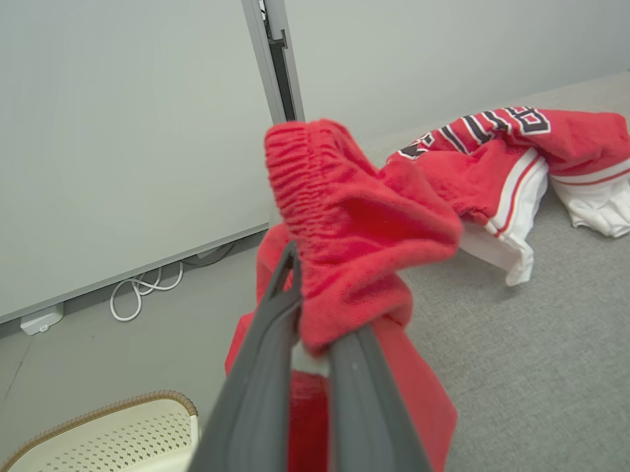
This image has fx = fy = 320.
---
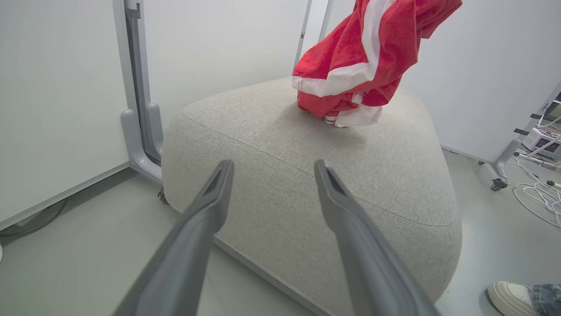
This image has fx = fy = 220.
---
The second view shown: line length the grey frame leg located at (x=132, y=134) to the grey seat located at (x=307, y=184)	58 cm
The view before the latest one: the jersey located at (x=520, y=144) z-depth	23 cm
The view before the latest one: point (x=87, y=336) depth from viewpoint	76 cm
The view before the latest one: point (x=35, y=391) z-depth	67 cm
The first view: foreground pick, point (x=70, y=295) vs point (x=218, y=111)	Point (x=218, y=111)
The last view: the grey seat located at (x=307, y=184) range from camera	31 cm
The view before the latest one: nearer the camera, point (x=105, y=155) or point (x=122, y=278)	Point (x=105, y=155)
